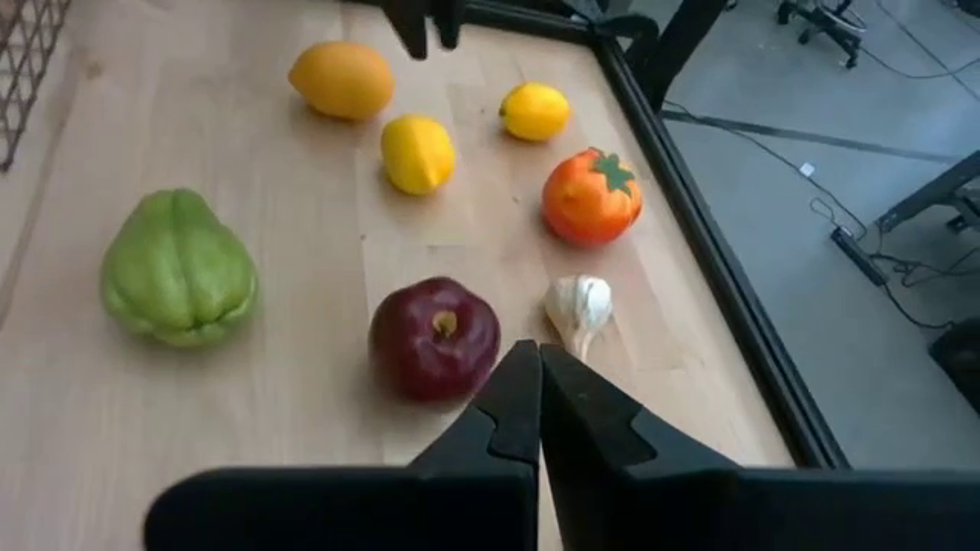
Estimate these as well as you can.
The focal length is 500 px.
**Question:** Which direction, right or left as seen by the camera, moves the dark red apple at 434,323 horizontally farther from the tomato-like orange fruit at 593,196?
Options: left | right
**Answer:** left

**Question:** If both were identical tools, which would look smaller to this wrist camera, the tomato-like orange fruit at 593,196 or the dark red apple at 434,323?
Options: the dark red apple | the tomato-like orange fruit
**Answer:** the tomato-like orange fruit

**Question:** Treating the picture as a map oriented with north at the top, which is further south: the tomato-like orange fruit at 593,196 or the dark red apple at 434,323?
Options: the dark red apple | the tomato-like orange fruit
**Answer:** the dark red apple

